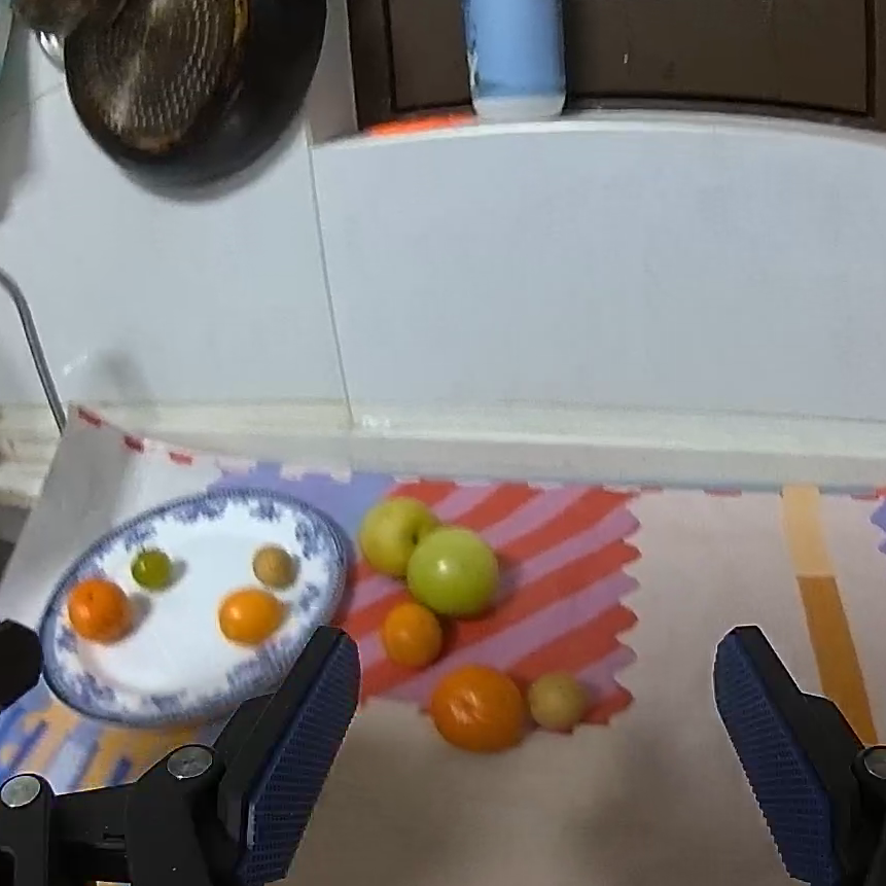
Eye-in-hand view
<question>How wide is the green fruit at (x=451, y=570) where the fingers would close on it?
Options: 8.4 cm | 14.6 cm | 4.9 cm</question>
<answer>4.9 cm</answer>
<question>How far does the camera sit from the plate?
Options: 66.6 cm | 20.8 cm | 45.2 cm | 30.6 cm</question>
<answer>30.6 cm</answer>
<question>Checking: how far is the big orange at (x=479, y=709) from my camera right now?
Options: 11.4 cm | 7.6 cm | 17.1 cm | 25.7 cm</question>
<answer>25.7 cm</answer>
